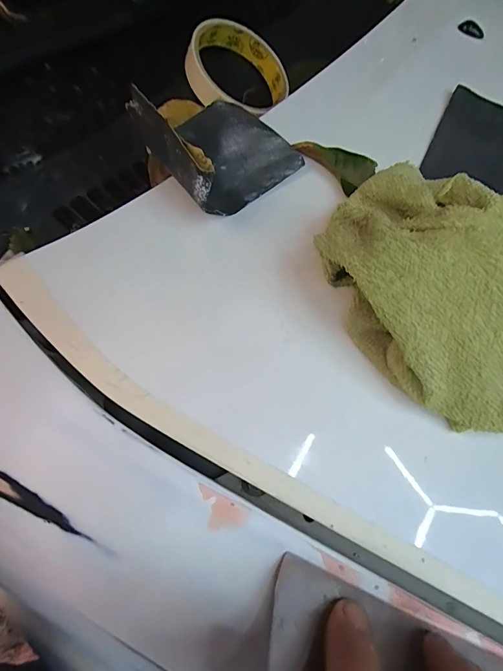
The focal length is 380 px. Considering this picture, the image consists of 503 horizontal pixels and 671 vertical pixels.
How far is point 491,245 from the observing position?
0.517ft

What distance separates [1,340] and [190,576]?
136 mm

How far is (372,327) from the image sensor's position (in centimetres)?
18.7

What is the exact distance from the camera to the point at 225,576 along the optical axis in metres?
0.16

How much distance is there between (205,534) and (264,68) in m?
0.36

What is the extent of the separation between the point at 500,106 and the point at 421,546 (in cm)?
32.4

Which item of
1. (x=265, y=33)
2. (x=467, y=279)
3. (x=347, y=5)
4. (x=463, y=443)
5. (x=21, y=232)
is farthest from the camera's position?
(x=347, y=5)

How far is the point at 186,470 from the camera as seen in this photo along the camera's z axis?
0.17m

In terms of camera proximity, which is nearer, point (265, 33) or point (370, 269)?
point (370, 269)

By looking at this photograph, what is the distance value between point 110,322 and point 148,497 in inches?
3.28

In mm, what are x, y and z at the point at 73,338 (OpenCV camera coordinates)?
(-85, 1, 183)

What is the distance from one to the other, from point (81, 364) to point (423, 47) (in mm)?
385

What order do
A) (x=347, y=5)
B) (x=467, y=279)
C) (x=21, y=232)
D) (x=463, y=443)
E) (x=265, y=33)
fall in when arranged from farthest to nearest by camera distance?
(x=347, y=5) → (x=265, y=33) → (x=21, y=232) → (x=463, y=443) → (x=467, y=279)

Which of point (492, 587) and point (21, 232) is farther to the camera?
point (21, 232)

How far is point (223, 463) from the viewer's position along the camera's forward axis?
0.17 metres

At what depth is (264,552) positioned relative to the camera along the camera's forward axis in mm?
160

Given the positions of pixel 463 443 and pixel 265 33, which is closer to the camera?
pixel 463 443

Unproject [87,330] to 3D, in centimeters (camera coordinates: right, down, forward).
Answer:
(-7.9, -0.2, 18.5)

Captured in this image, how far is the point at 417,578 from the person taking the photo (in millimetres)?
158

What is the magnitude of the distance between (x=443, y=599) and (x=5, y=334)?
0.736 feet

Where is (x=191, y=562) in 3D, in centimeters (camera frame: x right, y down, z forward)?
(-2.6, 9.6, 16.1)

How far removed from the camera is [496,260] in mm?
158

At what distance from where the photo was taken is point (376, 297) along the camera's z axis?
0.526 feet
